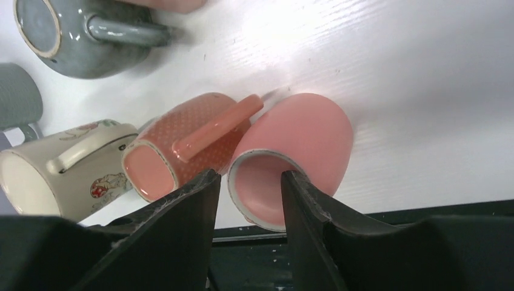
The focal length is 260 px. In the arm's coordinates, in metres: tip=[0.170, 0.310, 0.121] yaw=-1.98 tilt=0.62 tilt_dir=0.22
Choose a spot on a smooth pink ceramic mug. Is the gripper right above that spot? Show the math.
Smooth pink ceramic mug: pixel (303, 133)
Spot straight below the gripper: (254, 172)
Error right in the picture ≈ 0.023 m
Error up in the picture ≈ 0.021 m
Picture right, in the arm's axes = (cos(yaw), sin(yaw)) = (cos(-1.98), sin(-1.98)) = (-0.398, -0.917)
Picture up, in the arm's axes = (-sin(yaw), cos(yaw)) = (0.917, -0.398)
Move = error right × picture right + error up × picture up = 0.023 × (-0.398, -0.917) + 0.021 × (0.917, -0.398) = (0.010, -0.029) m
Target = tip + move = (0.170, 0.310) + (0.010, -0.029) = (0.180, 0.281) m
Length of the move = √(0.010² + (-0.029)²) = 0.031 m
Lined up (within 0.02 m)? 0.031 ≥ 0.02, so no
